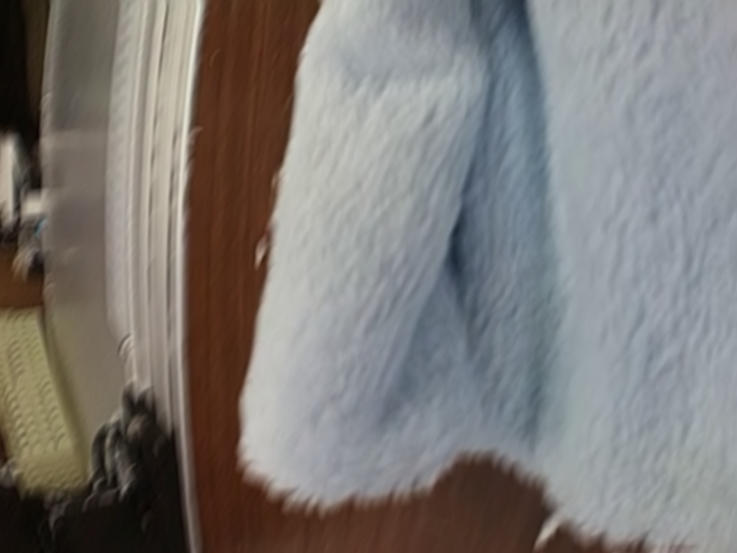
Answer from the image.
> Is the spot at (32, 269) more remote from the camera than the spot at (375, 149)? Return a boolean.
True
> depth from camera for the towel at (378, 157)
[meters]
0.077
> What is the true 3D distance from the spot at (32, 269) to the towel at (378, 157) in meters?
0.692
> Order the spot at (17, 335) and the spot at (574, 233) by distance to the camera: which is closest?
spot at (574, 233)
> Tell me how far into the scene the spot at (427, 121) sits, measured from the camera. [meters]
0.075
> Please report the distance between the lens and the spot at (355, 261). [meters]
0.077
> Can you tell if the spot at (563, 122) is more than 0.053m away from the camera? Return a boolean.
True
